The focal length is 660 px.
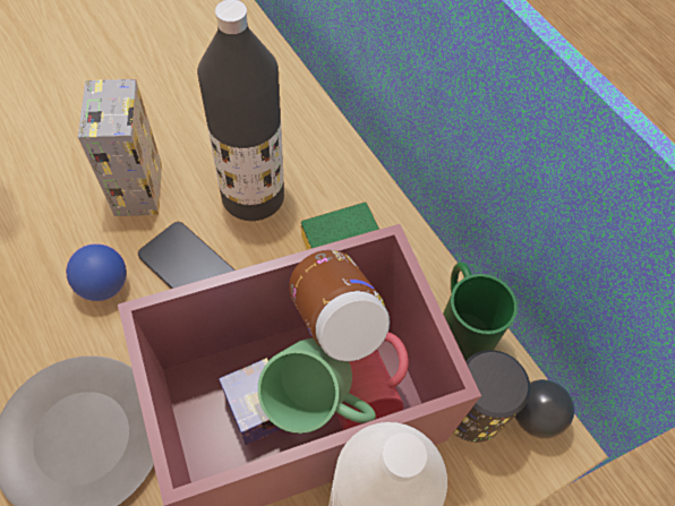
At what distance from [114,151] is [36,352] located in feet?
0.859

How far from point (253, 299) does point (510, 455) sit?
0.346 metres

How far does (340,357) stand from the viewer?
616 millimetres

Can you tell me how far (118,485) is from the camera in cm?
71.0

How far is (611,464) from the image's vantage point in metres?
1.657

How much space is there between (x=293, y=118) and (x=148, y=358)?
0.463m

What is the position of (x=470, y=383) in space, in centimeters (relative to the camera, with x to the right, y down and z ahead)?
(12.5, 12.3, 62.1)

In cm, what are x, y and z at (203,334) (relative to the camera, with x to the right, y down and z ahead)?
(-15.2, 9.2, 74.4)

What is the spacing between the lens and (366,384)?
0.692 meters

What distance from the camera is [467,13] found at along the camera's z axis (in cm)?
71.7

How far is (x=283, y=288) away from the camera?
0.715 meters

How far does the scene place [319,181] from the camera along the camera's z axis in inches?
36.94

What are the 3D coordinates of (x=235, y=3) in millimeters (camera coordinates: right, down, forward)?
(-101, -244, 658)

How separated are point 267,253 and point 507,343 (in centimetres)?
33.0

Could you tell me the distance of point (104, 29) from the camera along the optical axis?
42.06 inches

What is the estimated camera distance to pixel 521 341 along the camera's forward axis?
0.925 meters
